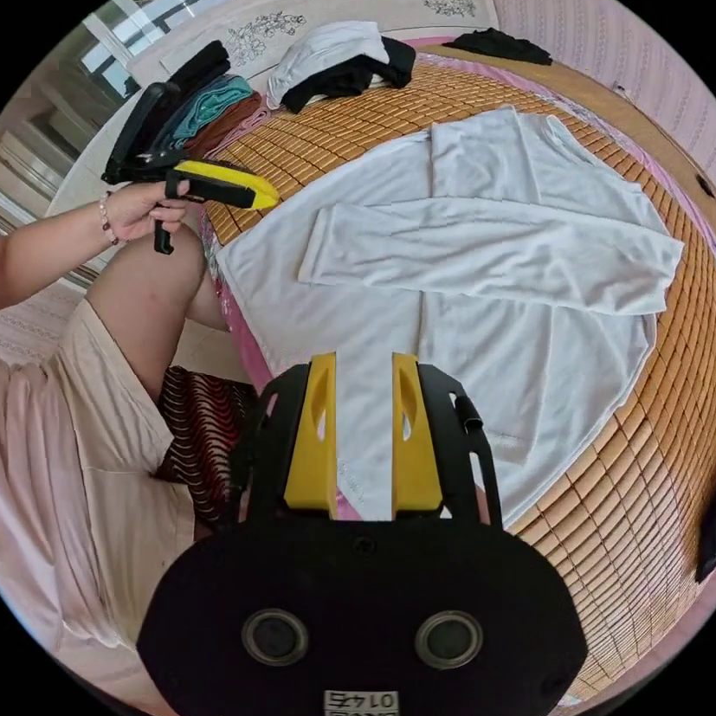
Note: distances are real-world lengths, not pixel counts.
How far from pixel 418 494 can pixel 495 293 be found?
0.740 ft

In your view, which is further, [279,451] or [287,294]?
[287,294]

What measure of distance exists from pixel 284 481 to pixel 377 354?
18.2 cm

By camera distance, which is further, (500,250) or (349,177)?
(349,177)

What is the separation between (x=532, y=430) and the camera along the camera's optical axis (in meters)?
0.181

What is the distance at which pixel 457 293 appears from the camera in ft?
0.747

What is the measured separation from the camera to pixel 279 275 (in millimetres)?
288

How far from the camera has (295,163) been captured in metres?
0.352

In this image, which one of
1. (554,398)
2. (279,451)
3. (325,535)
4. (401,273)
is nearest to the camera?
(325,535)

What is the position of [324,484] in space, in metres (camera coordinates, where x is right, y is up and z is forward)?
(-0.010, -0.036, 0.063)

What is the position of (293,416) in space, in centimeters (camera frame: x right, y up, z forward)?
(-2.3, -2.1, 8.2)

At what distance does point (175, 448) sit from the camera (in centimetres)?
29.8

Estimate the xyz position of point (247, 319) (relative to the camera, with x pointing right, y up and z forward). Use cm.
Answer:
(-14.2, 4.8, 28.8)

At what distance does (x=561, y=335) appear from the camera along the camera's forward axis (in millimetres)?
193

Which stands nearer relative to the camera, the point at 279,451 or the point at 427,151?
the point at 279,451

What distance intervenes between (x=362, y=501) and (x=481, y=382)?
15.9 centimetres

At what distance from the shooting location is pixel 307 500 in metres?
0.059

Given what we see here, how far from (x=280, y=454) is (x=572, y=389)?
25.8 cm

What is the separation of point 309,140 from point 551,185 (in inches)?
17.59

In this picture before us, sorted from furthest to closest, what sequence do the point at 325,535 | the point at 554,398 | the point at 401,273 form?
the point at 401,273 > the point at 554,398 > the point at 325,535

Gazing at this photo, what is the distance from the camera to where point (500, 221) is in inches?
9.23

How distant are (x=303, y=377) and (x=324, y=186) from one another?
1.130ft

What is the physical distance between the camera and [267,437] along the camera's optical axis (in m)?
0.075
